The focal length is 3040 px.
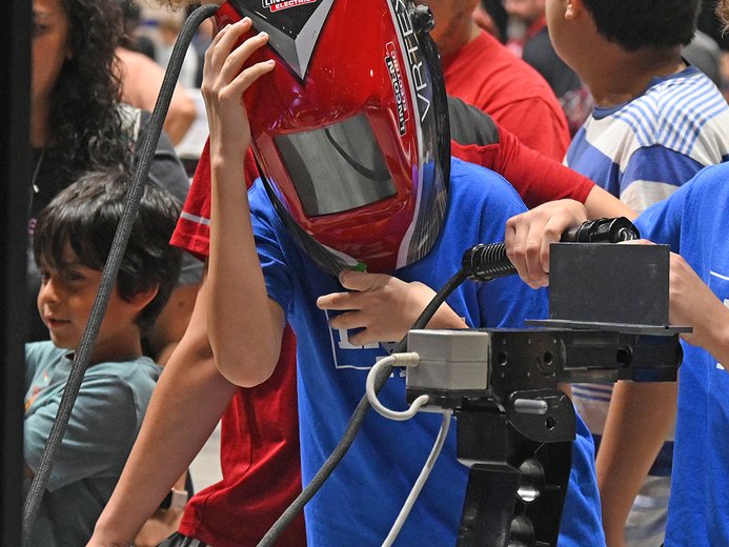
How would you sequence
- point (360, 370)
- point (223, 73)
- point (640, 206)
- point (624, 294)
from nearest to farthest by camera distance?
point (624, 294), point (223, 73), point (360, 370), point (640, 206)

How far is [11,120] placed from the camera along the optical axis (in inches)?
62.6

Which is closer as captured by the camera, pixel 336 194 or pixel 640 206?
pixel 336 194

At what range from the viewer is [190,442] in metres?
3.49

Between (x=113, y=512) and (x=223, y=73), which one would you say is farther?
(x=113, y=512)

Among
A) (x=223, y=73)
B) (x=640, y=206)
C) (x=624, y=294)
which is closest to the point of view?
(x=624, y=294)

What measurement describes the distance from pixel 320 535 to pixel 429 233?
459 millimetres

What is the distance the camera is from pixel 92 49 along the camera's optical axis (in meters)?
4.96

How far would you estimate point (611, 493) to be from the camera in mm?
3515

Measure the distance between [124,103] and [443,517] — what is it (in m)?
2.60

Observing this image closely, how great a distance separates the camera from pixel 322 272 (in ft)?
9.98

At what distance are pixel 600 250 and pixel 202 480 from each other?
334 inches

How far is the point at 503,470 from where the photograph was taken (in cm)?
217

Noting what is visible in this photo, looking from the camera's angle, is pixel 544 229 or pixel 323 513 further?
pixel 323 513

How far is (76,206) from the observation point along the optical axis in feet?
14.2

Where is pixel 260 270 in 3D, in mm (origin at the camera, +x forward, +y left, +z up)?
(2948, 101, 3)

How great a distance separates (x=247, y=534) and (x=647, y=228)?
677mm

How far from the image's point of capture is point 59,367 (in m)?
4.29

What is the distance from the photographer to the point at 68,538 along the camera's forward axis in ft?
13.2

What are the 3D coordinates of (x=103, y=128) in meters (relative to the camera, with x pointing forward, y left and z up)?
(4.93, 0.42, 0.23)

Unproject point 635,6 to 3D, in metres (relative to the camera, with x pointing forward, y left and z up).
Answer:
(4.41, -0.39, 0.39)

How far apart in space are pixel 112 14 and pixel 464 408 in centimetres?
296

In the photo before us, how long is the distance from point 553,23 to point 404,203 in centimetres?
197
